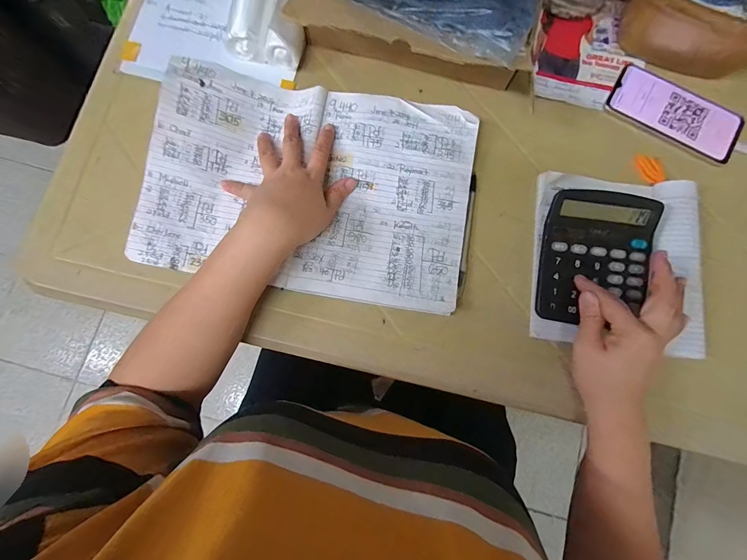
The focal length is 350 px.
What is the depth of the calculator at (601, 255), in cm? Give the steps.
Opposite edges: (576, 188), (576, 327)
Actual size parallel to the image plane: about 14.9 cm
Size in pixels = 327 - 188 = 139 px
Depth = focal length * actual size / size in pixels = 350 * 14.9 / 139 = 37.5 cm
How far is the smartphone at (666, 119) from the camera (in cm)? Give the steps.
Opposite edges: (614, 83), (737, 142)
Actual size parallel to the image plane: about 17.0 cm
Size in pixels = sqrt((737 - 614)^2 + (142 - 83)^2) = 136 px
Depth = focal length * actual size / size in pixels = 350 * 17.0 / 136 = 43.8 cm
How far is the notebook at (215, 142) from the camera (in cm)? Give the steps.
Opposite edges: (145, 162), (467, 220)
Actual size parallel to the image plane: about 37.4 cm
Size in pixels = sqrt((467 - 145)^2 + (220 - 162)^2) = 327 px
Depth = focal length * actual size / size in pixels = 350 * 37.4 / 327 = 40.0 cm
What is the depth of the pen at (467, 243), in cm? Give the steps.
Opposite edges: (475, 174), (459, 298)
Actual size parallel to the image plane: about 14.5 cm
Size in pixels = sqrt((475 - 459)^2 + (298 - 174)^2) = 125 px
Depth = focal length * actual size / size in pixels = 350 * 14.5 / 125 = 40.6 cm
